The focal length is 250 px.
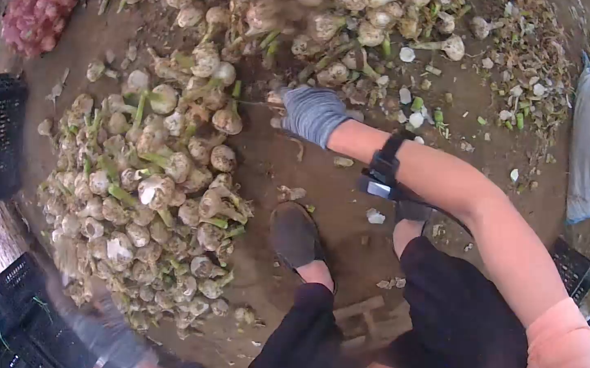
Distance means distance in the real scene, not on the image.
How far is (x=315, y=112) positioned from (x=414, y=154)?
0.489ft

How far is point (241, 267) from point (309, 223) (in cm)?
22.9

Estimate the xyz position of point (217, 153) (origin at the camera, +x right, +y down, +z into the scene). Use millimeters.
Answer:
(-146, -57, 458)

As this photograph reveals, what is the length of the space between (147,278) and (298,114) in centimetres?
50.9

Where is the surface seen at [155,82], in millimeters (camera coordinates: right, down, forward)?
(-310, -218, 456)

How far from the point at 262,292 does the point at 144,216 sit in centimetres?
36.8

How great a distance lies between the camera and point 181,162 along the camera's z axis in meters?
0.418

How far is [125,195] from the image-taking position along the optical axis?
0.364 m

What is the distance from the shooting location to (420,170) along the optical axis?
10.94 inches

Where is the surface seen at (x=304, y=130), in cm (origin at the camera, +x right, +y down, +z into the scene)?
(1.4, -7.7, 35.9)

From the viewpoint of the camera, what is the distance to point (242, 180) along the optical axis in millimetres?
530

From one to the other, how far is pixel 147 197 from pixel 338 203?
0.374 m

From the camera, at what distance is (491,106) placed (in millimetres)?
420

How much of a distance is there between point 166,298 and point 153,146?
40.3cm

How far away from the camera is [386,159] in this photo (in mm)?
294

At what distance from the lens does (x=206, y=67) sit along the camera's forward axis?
0.378 meters

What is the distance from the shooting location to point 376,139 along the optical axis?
0.333 metres

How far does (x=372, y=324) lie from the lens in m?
0.557
